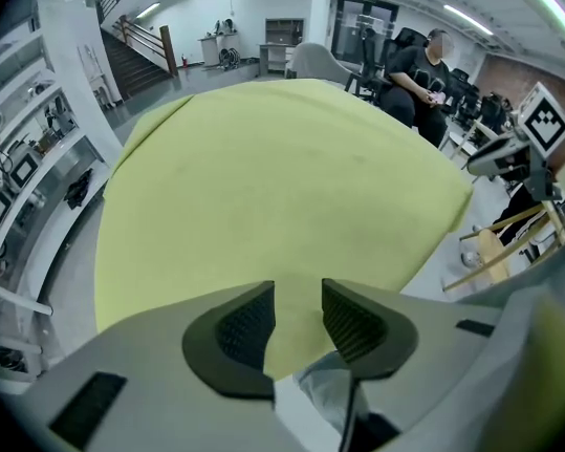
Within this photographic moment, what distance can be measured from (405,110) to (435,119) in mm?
304

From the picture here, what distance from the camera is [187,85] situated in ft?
5.606

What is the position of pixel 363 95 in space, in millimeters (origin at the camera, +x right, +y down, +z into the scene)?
(1230, -2006, 1758)

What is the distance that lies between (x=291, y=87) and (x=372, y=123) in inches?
11.92

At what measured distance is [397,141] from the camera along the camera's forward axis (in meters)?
0.188

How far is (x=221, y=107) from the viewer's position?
11.52 inches

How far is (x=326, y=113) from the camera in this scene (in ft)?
0.709

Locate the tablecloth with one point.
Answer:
[279,186]

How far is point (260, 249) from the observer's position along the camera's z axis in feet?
0.428

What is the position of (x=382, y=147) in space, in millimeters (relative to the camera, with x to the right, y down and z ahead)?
(138, -108, 177)

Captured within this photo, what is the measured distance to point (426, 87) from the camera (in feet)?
2.019

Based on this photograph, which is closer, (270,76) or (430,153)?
(430,153)

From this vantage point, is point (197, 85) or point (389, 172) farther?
point (197, 85)

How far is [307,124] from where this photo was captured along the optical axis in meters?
0.195

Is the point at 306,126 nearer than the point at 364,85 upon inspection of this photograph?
Yes

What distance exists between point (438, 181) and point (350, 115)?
18.3cm

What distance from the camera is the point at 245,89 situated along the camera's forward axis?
35.3cm

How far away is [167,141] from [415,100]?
58.50 inches
